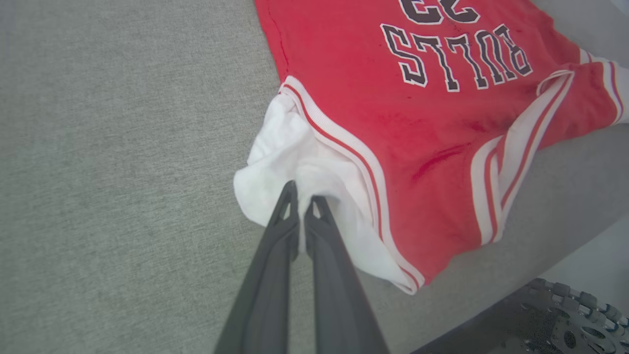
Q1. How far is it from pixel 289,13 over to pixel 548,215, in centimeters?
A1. Looks like 28.9 cm.

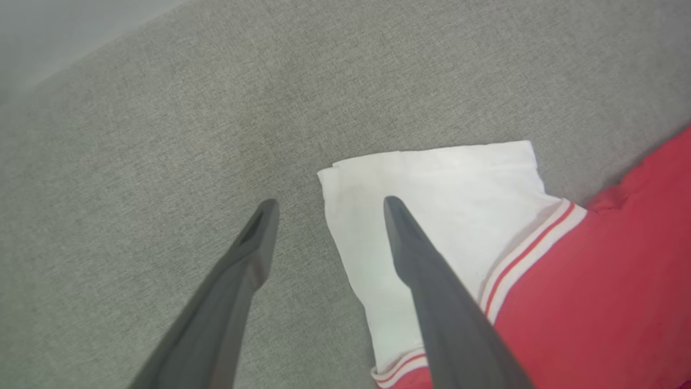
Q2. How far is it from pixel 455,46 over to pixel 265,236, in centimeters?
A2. Looks like 17.6 cm.

